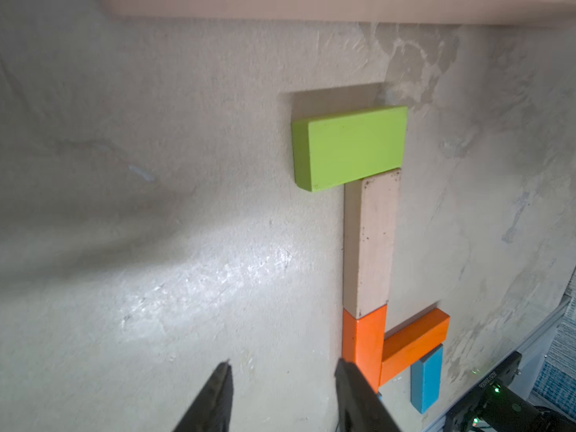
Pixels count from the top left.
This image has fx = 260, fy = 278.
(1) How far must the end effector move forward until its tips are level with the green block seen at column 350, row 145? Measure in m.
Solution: 0.059m
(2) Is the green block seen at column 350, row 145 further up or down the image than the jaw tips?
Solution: up
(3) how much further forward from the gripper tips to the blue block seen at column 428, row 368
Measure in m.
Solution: 0.106m
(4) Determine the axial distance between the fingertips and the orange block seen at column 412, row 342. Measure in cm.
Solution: 9.6cm
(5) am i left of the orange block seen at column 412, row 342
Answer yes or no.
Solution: yes
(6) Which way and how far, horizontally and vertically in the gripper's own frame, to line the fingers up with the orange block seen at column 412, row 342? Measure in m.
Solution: right 0.103m; down 0.094m
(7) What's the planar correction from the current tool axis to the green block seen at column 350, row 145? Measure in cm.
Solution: right 2.6cm; up 6.6cm
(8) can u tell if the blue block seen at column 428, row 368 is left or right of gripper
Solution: right
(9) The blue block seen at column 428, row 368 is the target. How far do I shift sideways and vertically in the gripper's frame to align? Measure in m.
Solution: right 0.132m; down 0.139m
